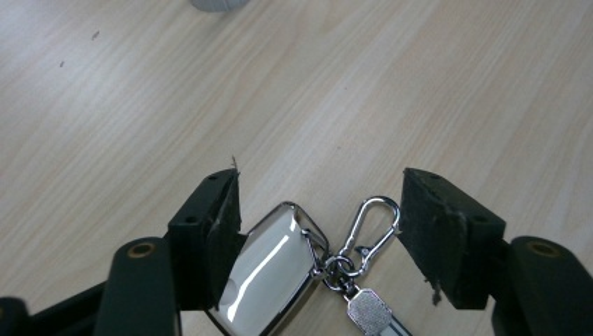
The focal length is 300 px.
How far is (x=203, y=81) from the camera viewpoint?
20.5 cm

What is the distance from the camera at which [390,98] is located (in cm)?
18.5

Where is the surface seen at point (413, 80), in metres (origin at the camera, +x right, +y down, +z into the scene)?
(0.072, -0.054, 0.187)

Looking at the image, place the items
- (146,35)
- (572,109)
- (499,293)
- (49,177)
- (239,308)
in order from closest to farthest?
(499,293), (239,308), (572,109), (49,177), (146,35)

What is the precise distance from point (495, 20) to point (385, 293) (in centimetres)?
18.7

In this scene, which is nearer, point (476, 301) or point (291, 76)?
point (476, 301)

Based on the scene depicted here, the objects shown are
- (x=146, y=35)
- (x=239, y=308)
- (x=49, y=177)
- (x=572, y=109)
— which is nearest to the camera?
(x=239, y=308)

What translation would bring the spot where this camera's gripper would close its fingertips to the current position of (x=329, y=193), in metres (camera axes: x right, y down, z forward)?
(0.009, 0.007, 0.054)

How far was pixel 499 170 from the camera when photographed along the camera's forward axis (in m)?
0.162

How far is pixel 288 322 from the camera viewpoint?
0.146 meters

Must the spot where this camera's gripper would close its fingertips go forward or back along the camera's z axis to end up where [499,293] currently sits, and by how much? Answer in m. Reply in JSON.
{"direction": "back", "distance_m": 0.047}

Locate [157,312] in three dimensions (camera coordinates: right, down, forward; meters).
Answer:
(-0.024, 0.025, 0.051)

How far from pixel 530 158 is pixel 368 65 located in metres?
0.106

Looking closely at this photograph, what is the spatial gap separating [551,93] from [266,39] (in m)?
0.179

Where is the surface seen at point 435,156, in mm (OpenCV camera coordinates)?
(78, -7, 168)

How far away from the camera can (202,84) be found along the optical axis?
204 mm

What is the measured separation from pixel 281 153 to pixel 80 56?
0.178 metres

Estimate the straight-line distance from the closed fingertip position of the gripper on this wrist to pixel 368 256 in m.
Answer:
0.057

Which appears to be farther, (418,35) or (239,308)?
(418,35)

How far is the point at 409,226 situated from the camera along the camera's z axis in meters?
0.098

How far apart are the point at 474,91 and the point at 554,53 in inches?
2.21

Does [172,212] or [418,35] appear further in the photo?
[418,35]

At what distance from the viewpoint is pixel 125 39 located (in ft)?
0.747

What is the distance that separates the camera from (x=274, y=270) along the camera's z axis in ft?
0.474

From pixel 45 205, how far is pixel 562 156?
0.977 feet

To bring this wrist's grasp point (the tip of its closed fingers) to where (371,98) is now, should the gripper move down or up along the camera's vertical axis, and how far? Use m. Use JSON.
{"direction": "up", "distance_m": 0.050}

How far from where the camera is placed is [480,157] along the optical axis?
165mm
